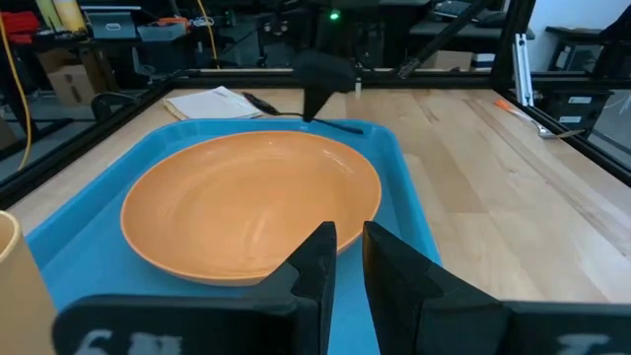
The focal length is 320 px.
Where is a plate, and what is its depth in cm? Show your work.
Pixel: (224, 207)
Edges: (132, 247), (369, 161)
Size in the image = sqrt((369 - 132)^2 + (247 - 161)^2) = 252 px
Physical size ≈ 24.6 cm
Distance = focal length * physical size / size in the image = 320 * 24.6 / 252 = 31.2 cm
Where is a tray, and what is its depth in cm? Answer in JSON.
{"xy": [86, 259], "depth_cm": 28.5}
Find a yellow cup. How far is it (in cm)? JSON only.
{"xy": [27, 309], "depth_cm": 15.7}
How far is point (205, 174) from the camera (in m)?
0.386
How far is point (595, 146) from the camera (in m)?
0.465
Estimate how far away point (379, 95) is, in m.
0.675
